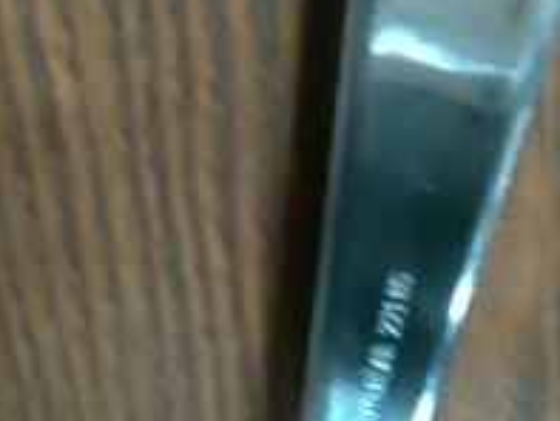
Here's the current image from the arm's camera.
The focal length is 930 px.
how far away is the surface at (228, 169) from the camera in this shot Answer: About 8.6 cm.
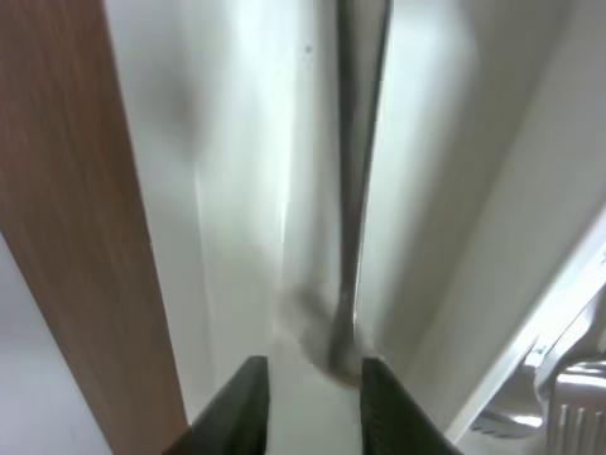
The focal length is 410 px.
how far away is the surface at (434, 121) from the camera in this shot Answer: About 13.0 cm.
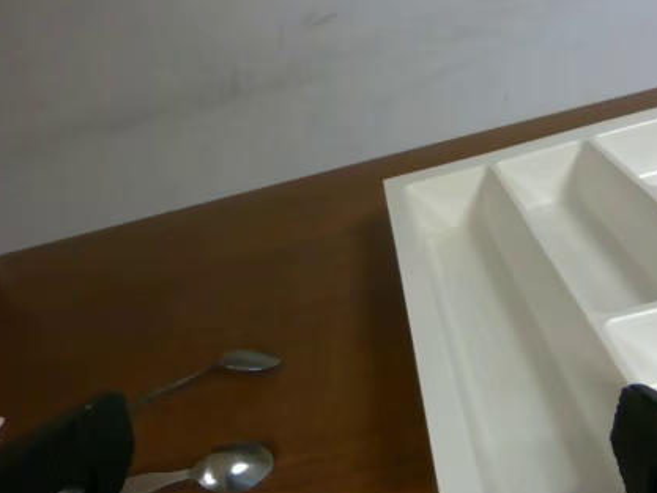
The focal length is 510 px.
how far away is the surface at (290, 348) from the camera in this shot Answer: About 37.2 cm.
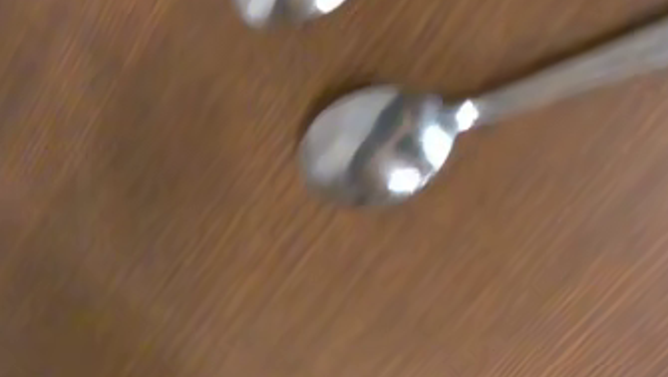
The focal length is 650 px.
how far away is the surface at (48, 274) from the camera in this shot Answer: About 29.8 cm.
